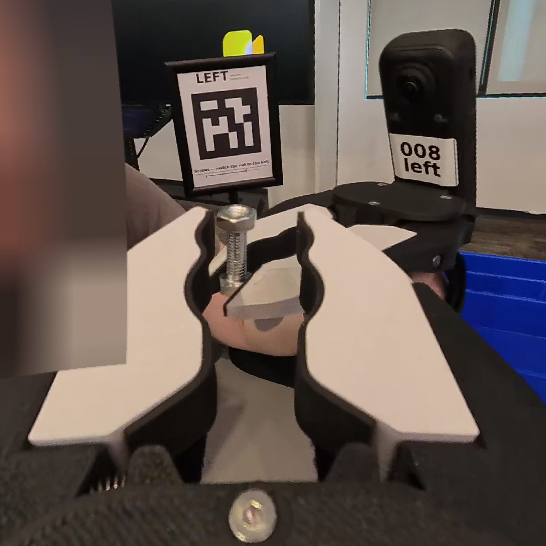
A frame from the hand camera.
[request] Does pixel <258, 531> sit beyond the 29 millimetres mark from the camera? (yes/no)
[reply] Yes.
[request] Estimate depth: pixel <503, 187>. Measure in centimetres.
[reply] Roughly 262.7 centimetres.
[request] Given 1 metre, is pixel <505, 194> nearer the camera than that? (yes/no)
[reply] No.
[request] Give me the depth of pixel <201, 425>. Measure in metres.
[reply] I'd say 0.078 metres.
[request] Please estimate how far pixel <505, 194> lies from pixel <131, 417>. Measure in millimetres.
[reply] Close to 3040 millimetres.
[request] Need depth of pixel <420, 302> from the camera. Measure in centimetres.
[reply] Pixel <420, 302> sits about 9.2 centimetres away.
